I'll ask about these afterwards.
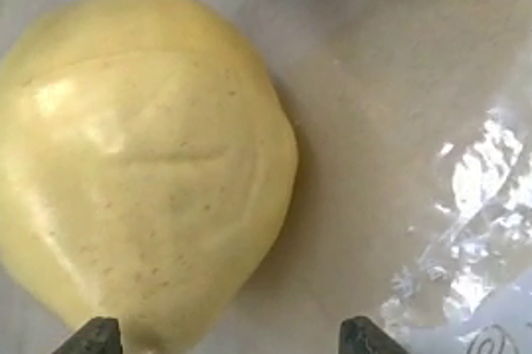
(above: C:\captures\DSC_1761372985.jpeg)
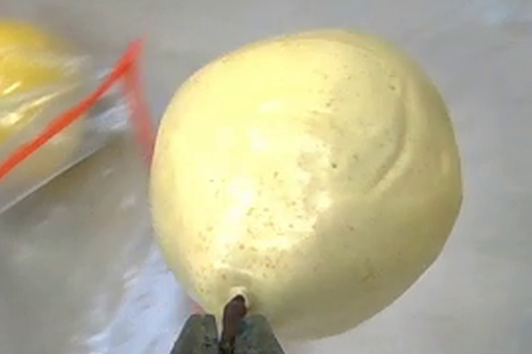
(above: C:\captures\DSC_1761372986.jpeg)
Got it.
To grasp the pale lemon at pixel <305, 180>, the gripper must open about 67 mm.
